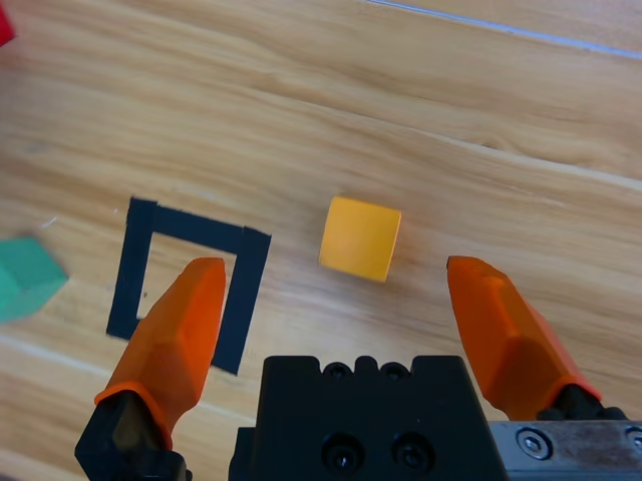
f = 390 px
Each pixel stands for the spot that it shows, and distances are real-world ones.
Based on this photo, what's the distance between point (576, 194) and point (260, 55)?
about 21.1 cm
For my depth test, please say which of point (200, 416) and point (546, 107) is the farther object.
point (200, 416)
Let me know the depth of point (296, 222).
about 25.6 cm
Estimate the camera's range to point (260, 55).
about 24.7 cm
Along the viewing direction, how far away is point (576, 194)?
about 23.2 cm
